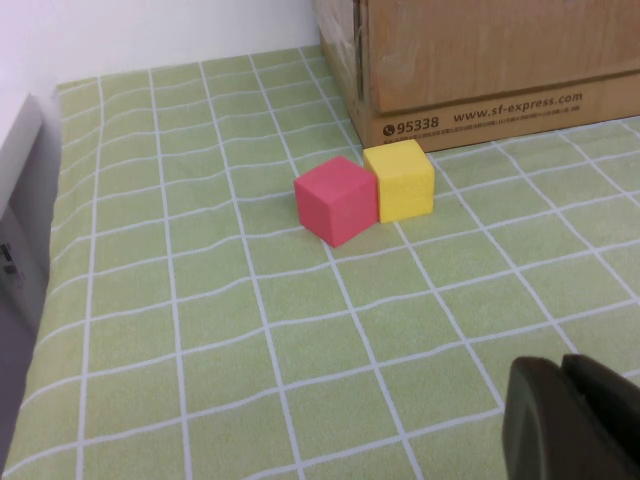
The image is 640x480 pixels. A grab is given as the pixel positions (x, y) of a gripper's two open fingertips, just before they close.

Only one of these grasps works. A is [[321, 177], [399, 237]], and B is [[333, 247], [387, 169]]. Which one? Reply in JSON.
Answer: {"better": "A", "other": "blocked"}

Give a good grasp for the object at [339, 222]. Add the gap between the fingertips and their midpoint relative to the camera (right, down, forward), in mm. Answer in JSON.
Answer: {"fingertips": [[290, 191], [362, 255]], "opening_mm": 84, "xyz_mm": [4, -17, 386]}

